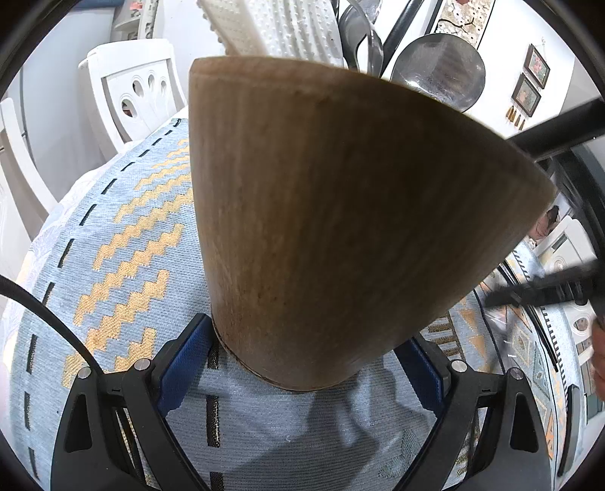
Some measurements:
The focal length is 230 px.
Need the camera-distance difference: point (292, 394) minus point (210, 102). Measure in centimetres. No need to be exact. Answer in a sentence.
In this image, point (292, 394) is behind point (210, 102) by roughly 7 cm.

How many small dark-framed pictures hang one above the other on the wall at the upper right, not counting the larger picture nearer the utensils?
Two pictures.

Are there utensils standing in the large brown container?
Yes, there are.

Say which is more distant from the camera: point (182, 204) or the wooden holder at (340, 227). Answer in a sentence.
When point (182, 204) and the wooden holder at (340, 227) are compared by camera distance, the farther is point (182, 204).

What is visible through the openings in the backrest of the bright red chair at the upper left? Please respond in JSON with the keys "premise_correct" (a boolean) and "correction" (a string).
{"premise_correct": false, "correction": "The chair at the upper left is white, not bright red."}

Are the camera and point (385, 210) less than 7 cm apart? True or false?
true

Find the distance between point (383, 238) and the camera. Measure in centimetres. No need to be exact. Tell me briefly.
The distance between the lens and point (383, 238) is 4 cm.

